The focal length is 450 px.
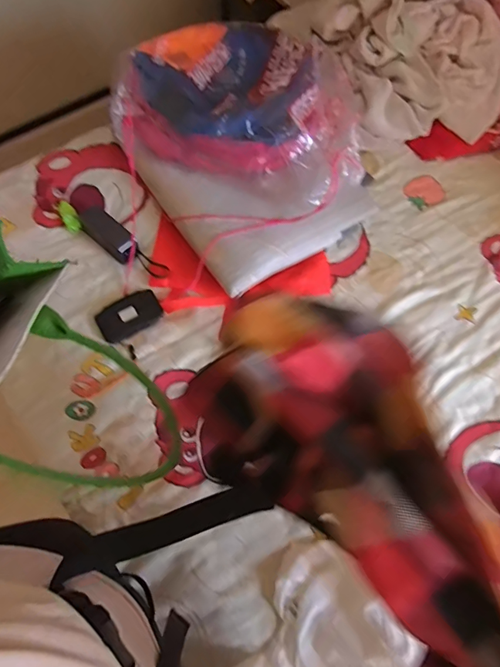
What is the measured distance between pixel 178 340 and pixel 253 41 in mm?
618

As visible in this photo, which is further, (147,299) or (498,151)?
(498,151)

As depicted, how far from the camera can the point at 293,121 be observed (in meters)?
0.790

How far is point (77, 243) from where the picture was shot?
919 mm

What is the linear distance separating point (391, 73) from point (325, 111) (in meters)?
0.290

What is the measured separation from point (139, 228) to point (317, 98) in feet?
1.415

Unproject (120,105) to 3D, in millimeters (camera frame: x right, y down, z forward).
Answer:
(-247, -434, 852)

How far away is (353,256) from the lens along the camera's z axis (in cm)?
94.8

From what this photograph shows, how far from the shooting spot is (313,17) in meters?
1.039

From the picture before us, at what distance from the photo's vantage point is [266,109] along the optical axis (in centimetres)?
79.4

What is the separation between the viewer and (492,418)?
835 millimetres

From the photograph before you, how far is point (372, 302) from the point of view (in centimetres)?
92.1

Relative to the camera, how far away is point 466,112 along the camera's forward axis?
40.21 inches

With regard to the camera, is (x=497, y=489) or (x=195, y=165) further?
(x=195, y=165)

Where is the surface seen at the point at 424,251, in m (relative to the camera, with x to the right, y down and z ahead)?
(0.375, -0.178, 0.962)

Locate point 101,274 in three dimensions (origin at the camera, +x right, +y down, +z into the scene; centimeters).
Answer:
(-30.4, -12.1, 91.4)

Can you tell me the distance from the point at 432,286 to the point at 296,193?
13.55 inches

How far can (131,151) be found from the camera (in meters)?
0.888

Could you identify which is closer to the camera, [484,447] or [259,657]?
[259,657]

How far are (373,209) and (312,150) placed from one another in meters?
0.210

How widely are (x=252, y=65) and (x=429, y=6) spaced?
48.9 centimetres

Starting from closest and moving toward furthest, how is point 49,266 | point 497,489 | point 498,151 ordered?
point 49,266 < point 497,489 < point 498,151

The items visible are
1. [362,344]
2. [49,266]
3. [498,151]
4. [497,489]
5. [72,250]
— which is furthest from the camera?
[498,151]
